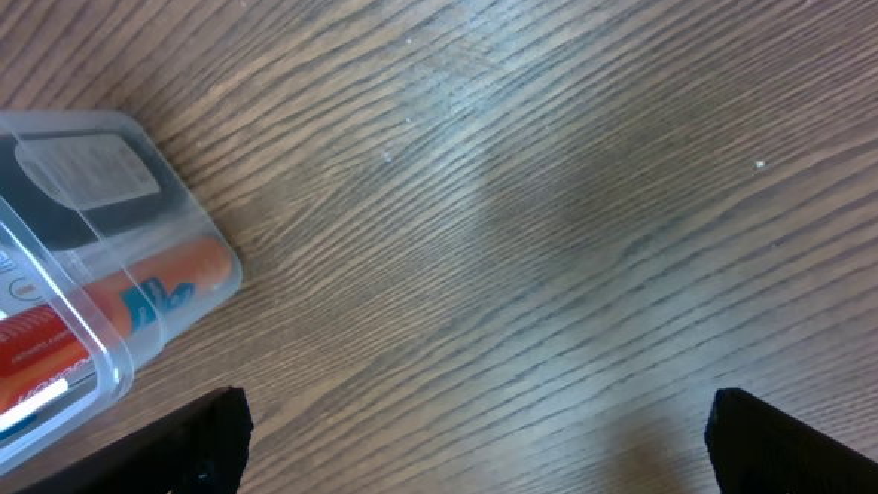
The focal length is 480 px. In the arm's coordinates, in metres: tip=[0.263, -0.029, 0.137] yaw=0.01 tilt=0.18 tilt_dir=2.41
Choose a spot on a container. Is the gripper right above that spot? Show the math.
Container: pixel (121, 265)
Going straight down, the gripper lands at: (513, 219)
Offset right in the picture ≈ -0.154 m
Offset up in the picture ≈ -0.007 m
Picture right, in the arm's axes = (cos(yaw), sin(yaw)) = (cos(0.01), sin(0.01)) = (1.000, 0.010)
Picture up, in the arm's axes = (-sin(yaw), cos(yaw)) = (-0.010, 1.000)
Move = offset right * picture right + offset up * picture up = -0.154 * (1.000, 0.010) + (-0.007) * (-0.010, 1.000) = (-0.154, -0.009) m
Goal = tip + move = (0.263, -0.029) + (-0.154, -0.009) = (0.109, -0.038) m
Distance to move = sqrt((-0.154)^2 + (-0.009)^2) = 0.154 m
Lined up (within 0.02 m)? 0.154 >= 0.02, so no
